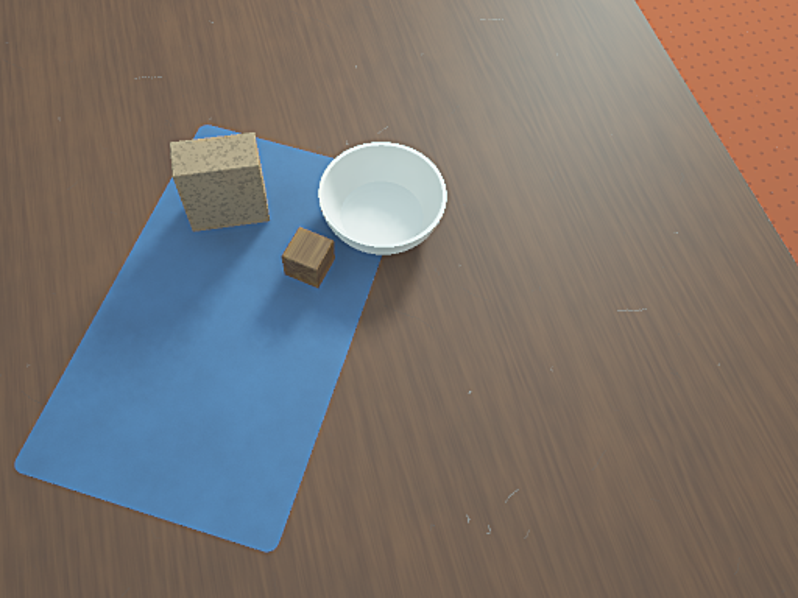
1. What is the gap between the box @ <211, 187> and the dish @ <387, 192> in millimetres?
48
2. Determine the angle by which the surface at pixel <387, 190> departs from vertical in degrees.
89
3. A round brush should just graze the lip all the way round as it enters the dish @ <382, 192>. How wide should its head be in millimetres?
109
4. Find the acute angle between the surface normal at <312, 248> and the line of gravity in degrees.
0
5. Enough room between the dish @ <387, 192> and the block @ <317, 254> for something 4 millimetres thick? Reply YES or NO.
YES
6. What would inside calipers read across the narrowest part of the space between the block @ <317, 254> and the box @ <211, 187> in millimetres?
41
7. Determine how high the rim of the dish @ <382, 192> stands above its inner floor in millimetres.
36
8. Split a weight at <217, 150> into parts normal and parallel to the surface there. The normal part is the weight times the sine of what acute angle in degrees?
90
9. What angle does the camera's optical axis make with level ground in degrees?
62
